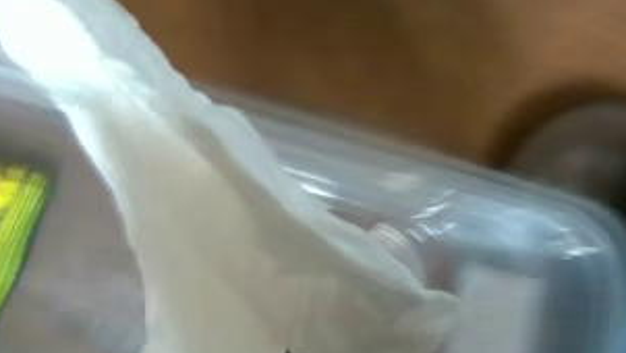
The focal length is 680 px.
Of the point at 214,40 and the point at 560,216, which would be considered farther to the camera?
the point at 214,40

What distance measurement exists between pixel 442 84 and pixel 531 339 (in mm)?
103

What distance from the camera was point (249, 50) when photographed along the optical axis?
0.793ft

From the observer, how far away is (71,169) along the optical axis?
230 mm

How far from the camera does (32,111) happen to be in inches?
9.01

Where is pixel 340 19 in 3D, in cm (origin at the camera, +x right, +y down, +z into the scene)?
(1.1, -5.8, 24.6)

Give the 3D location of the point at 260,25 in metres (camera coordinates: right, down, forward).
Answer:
(-0.019, -0.055, 0.242)

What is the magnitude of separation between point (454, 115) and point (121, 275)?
0.13m

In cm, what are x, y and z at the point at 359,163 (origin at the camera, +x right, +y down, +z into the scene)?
(1.1, -0.3, 15.5)

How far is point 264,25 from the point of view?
0.24m

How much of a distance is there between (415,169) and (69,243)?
5.16 inches

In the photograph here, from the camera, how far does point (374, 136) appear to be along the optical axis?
24.8cm

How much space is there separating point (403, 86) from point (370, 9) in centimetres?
3.1

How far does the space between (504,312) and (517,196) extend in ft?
0.20

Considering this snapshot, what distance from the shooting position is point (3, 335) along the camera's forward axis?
226mm

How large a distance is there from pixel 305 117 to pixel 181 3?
0.06m

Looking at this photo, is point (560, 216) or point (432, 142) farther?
point (432, 142)

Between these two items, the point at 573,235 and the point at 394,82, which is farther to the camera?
the point at 394,82

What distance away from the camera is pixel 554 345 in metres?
0.18

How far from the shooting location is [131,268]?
232 mm

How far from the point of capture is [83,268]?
23.0 cm
